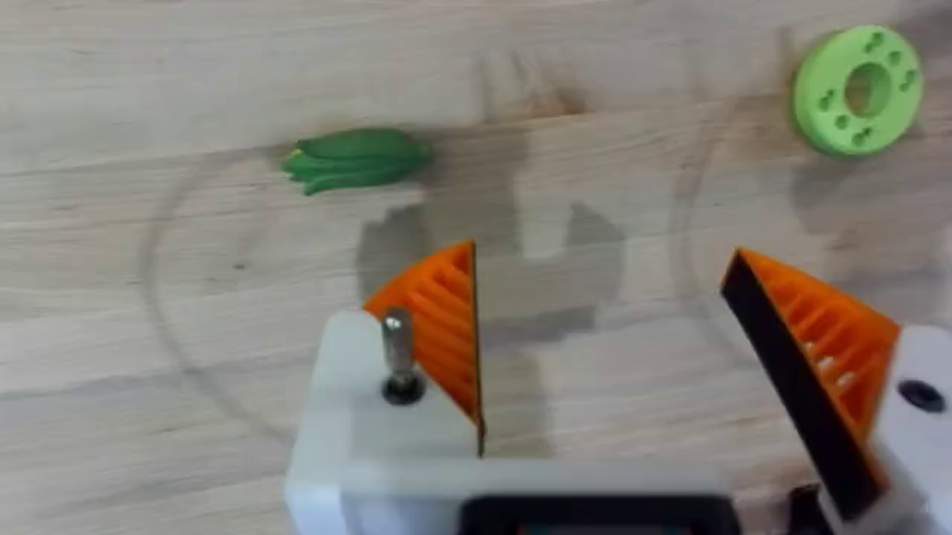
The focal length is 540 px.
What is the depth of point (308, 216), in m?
0.372
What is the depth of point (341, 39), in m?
0.371
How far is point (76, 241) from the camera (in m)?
0.355
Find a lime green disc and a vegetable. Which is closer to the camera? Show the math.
Lime green disc: at (860, 89), depth ~ 40.4 cm
Vegetable: at (357, 156), depth ~ 35.9 cm
Depths: 35.9 < 40.4
Answer: vegetable
